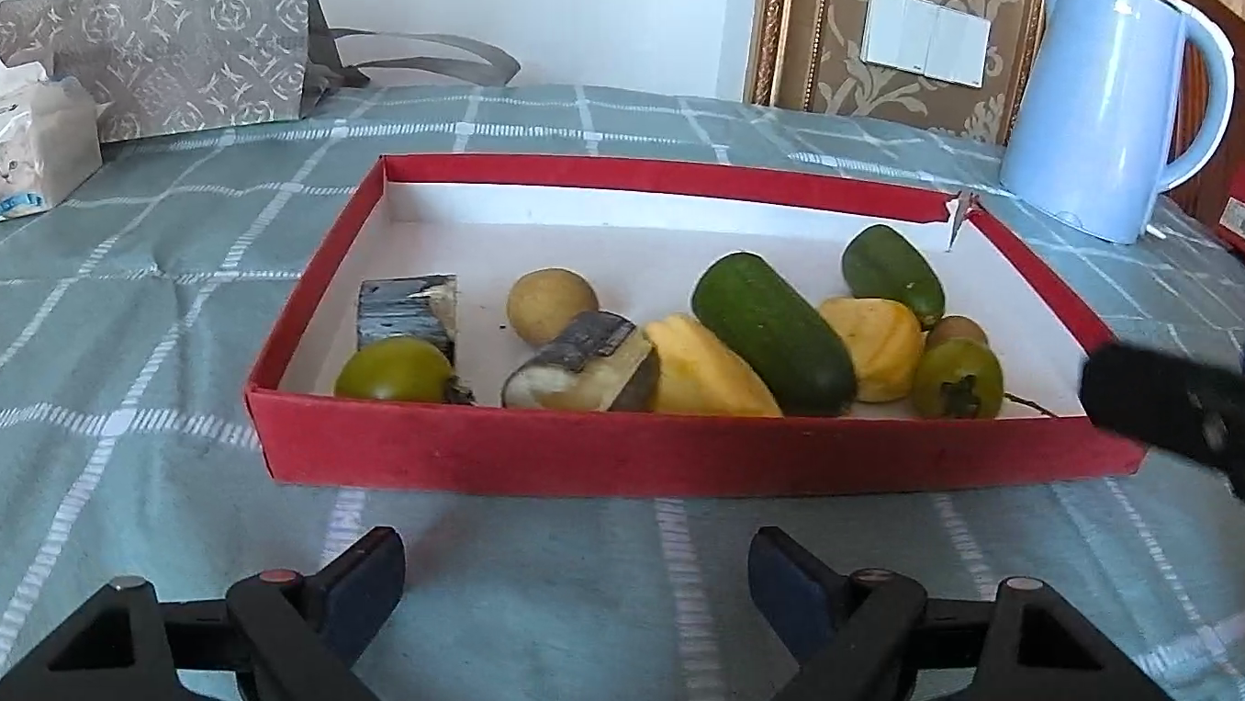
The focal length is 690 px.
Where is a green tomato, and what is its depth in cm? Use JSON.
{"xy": [388, 369], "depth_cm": 17.7}
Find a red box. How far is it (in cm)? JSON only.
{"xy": [658, 208], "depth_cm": 32.9}
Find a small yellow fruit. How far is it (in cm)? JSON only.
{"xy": [878, 332], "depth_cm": 22.8}
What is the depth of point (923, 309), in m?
0.237
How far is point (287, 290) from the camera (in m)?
0.269
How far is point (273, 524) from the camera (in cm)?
17.0
